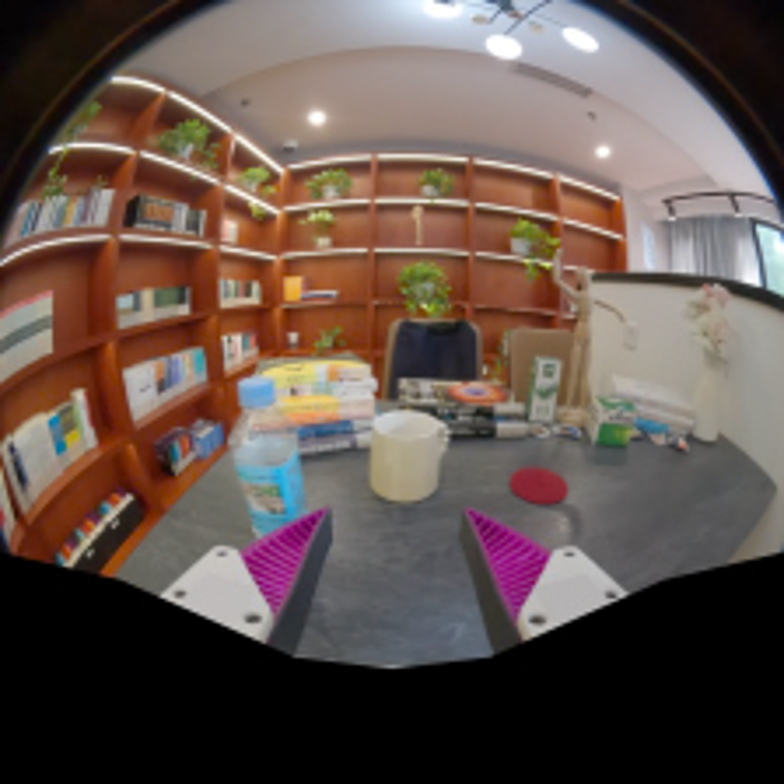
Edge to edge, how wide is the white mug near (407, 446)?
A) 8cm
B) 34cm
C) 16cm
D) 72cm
A
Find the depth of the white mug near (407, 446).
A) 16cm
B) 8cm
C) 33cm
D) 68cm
C
